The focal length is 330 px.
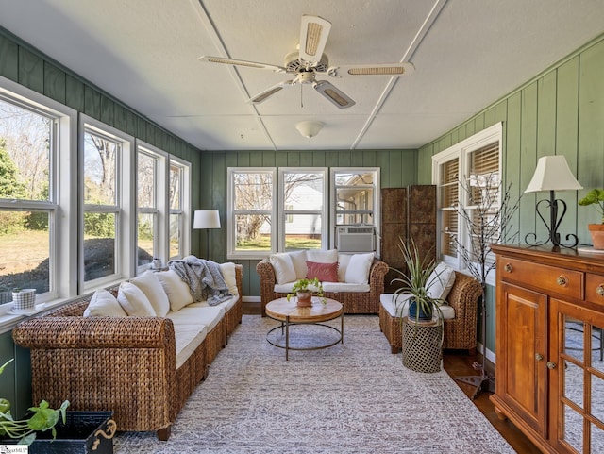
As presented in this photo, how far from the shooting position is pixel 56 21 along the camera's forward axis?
185cm

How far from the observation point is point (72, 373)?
1949 millimetres

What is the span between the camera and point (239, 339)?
3613mm

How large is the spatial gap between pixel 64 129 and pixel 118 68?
2.06 ft

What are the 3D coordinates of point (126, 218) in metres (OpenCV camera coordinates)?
(-1.80, -0.09, 3.36)

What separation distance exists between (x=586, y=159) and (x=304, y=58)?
1911 mm

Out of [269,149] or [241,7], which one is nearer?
[241,7]

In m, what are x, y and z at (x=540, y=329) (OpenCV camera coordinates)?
(1.29, 0.56, 1.78)

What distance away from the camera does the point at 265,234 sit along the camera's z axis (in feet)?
18.0

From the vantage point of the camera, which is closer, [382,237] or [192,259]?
[192,259]

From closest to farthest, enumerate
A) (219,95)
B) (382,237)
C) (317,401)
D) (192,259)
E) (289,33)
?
(289,33), (317,401), (219,95), (192,259), (382,237)

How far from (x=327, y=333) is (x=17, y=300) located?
2.82m

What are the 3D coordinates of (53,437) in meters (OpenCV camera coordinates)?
(-1.27, 1.08, 1.68)

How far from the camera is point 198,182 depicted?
5363 millimetres

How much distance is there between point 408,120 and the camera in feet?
12.1

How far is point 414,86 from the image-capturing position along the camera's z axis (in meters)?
2.72

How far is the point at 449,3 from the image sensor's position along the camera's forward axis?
1671 millimetres

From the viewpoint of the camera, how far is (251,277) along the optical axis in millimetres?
5383

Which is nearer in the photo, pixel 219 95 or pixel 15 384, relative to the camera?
pixel 15 384

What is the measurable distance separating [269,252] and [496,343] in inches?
149

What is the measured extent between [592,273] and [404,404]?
1.51 metres

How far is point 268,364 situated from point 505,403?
1.85 meters

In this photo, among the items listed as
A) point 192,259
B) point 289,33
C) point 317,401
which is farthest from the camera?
point 192,259
